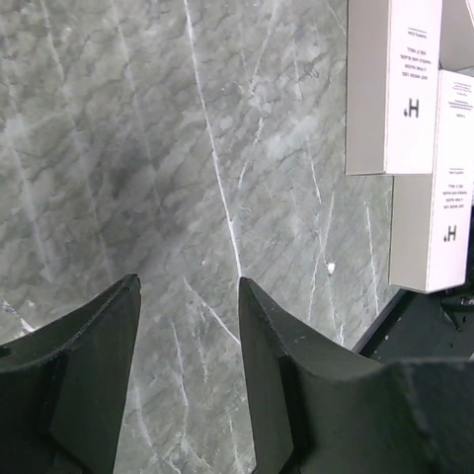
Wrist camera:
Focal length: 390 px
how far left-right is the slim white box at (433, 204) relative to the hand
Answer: 17.5 cm to the right.
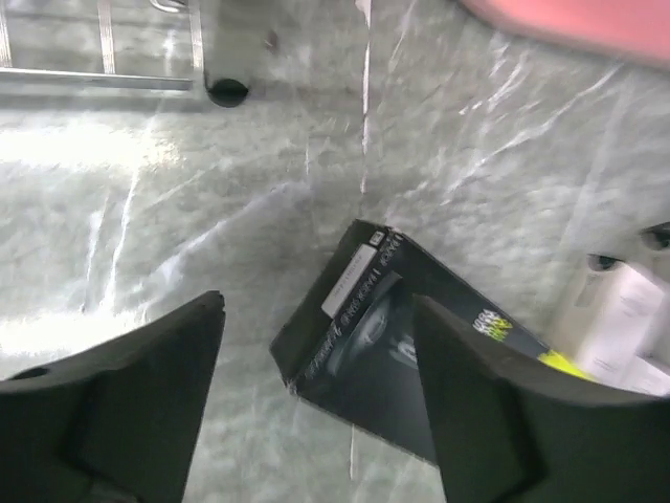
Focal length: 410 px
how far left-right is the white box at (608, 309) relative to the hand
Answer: 20.2 cm to the right.
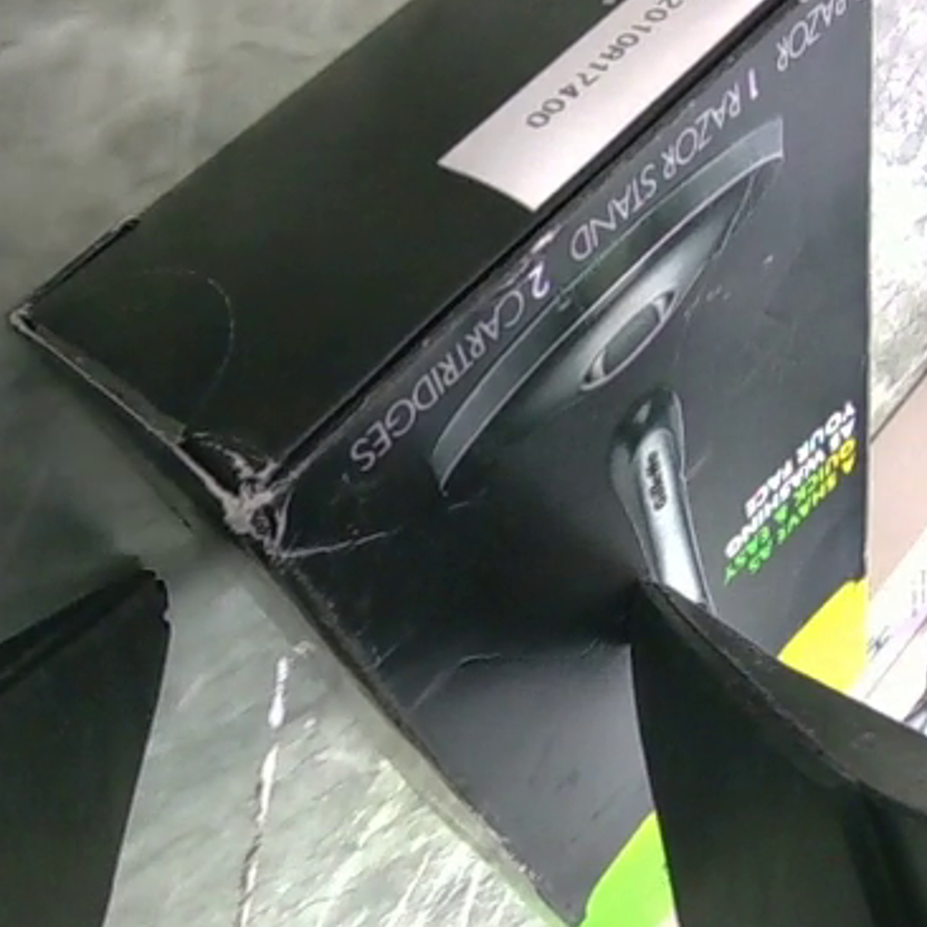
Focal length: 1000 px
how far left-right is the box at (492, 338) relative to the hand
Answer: 1.2 cm to the right.
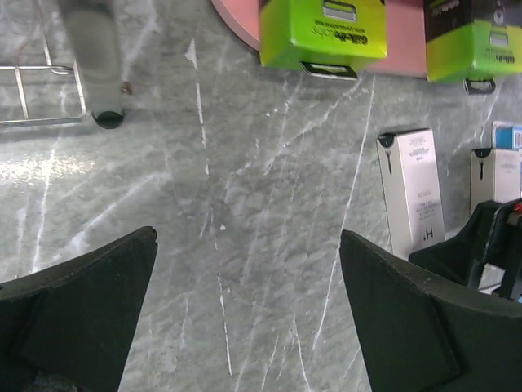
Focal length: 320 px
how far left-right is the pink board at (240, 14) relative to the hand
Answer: 1.4 cm to the left.
